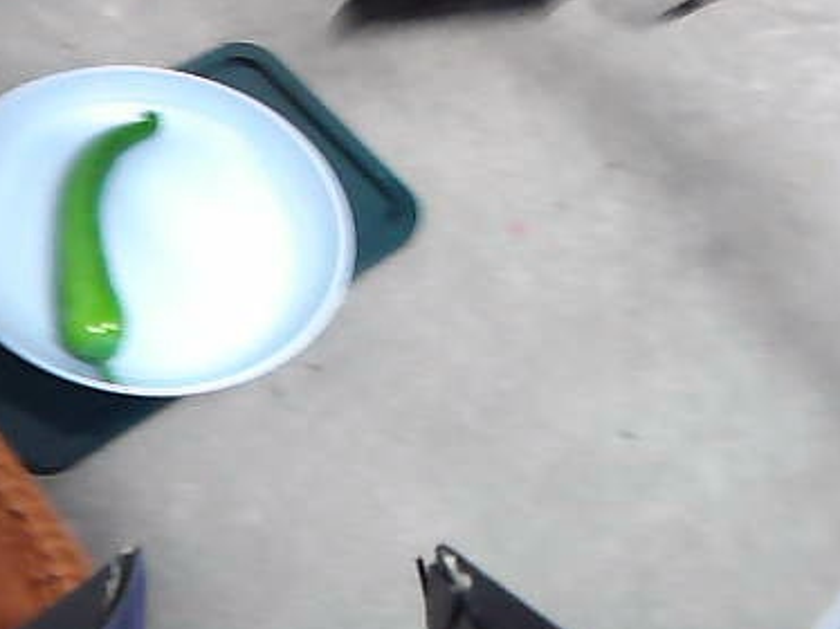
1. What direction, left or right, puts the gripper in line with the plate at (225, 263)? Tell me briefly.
Looks like left.
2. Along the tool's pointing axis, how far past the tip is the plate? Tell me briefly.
Something like 390 millimeters.
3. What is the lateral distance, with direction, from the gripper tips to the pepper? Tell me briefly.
Estimate: 96 millimeters to the left.
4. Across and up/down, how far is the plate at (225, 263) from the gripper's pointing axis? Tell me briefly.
Move 32 millimeters to the left and 56 millimeters down.
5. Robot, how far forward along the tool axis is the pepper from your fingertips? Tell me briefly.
360 millimeters along the approach axis.
